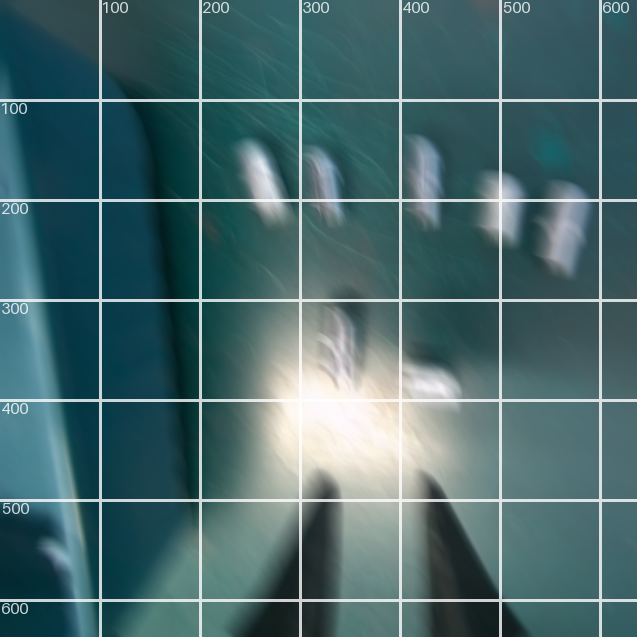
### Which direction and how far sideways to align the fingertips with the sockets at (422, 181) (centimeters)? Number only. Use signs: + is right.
1.9

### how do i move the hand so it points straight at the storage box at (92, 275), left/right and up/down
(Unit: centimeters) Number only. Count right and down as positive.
-8.6, -4.7

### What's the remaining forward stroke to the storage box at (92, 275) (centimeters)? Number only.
4.0

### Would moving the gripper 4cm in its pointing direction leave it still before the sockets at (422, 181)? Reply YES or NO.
YES

